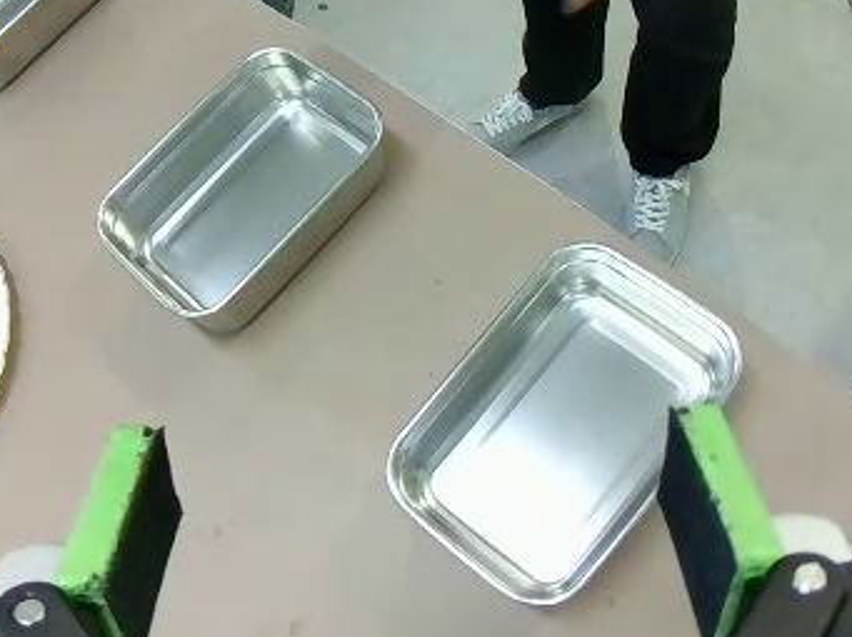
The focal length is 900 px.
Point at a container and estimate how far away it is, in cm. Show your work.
Position in the image: (528, 460)
Edges: (455, 554), (674, 291)
Size in pixels = sqrt((674 - 455)^2 + (554 - 291)^2) = 342 px
True size: about 19.0 cm
Depth = focal length * true size / size in pixels = 900 * 19.0 / 342 = 50.0 cm
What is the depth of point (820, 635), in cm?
8.9
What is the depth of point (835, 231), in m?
1.43
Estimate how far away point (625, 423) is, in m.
0.50
